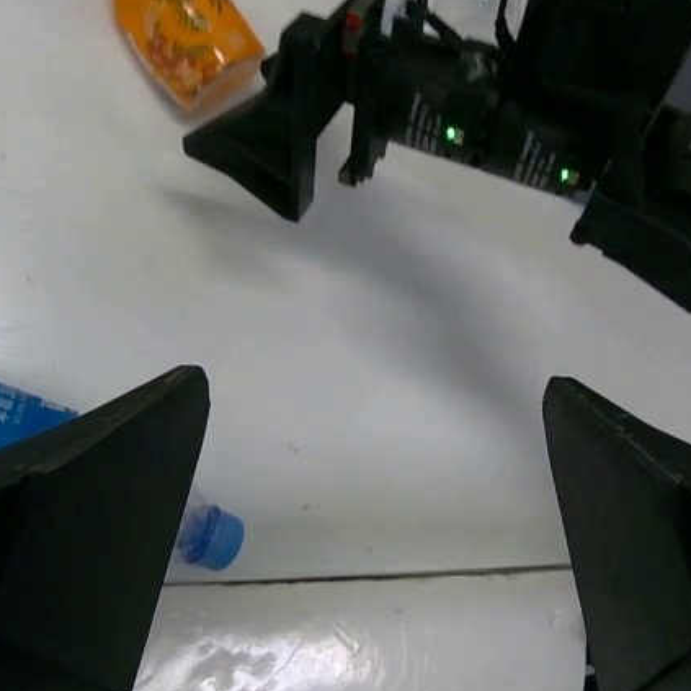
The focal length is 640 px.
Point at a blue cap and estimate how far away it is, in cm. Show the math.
Location: (214, 548)
Edges: (198, 532), (238, 550)
Size in the image = √((238 - 198)² + (550 - 532)²) = 44 px
Real size ≈ 2.5 cm
Depth = focal length × real size / size in the image = 640 × 2.5 / 44 = 36.4 cm
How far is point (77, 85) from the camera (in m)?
0.38
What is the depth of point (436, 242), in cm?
54.1
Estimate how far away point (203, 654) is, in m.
0.37
